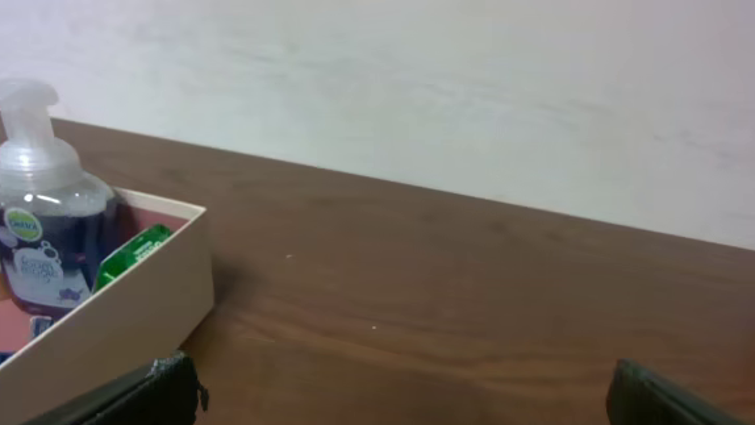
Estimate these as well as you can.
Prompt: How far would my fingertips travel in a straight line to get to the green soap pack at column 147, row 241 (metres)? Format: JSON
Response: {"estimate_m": 0.234}

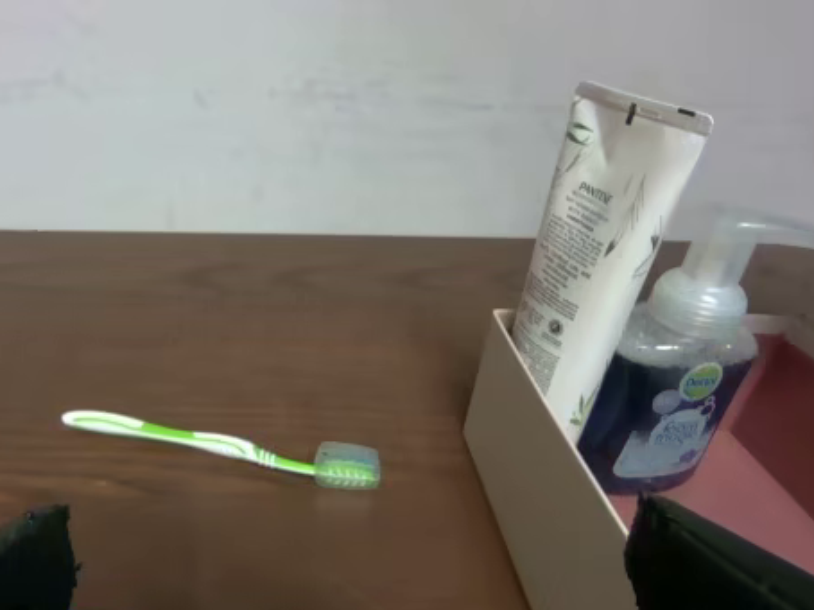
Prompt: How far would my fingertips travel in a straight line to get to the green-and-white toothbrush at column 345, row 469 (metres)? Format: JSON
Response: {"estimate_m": 0.228}

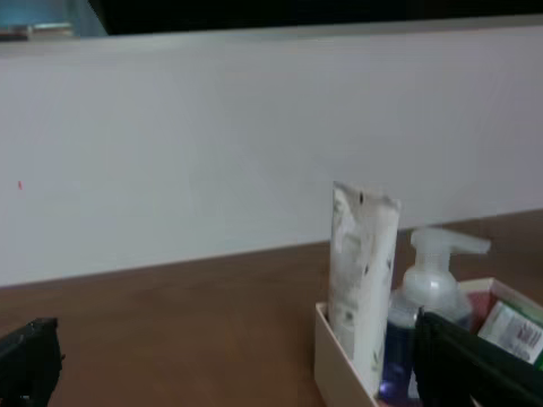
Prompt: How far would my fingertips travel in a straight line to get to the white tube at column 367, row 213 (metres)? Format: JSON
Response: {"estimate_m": 0.215}

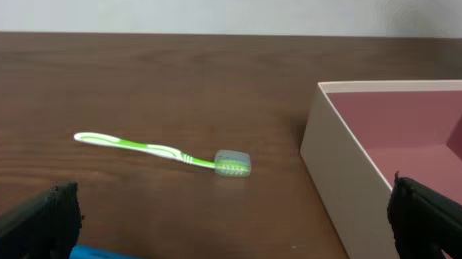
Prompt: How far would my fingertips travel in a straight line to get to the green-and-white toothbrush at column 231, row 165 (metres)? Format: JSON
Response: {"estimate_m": 0.228}

